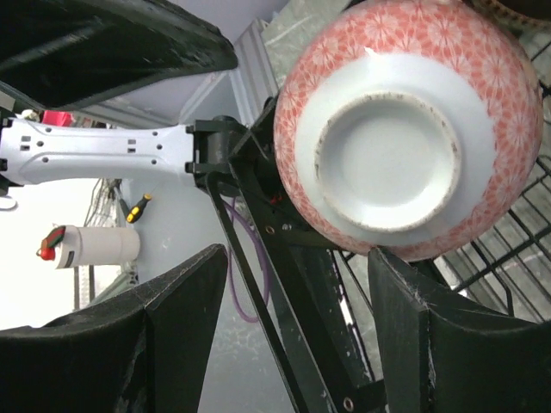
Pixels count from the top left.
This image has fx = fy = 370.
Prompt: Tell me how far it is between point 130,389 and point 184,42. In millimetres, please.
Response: 92 mm

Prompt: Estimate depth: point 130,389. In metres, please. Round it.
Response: 0.07 m

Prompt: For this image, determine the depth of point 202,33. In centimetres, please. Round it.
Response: 11 cm

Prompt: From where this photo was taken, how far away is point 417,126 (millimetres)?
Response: 113 mm

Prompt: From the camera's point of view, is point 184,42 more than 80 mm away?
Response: yes

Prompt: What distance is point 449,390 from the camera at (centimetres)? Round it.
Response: 6 cm

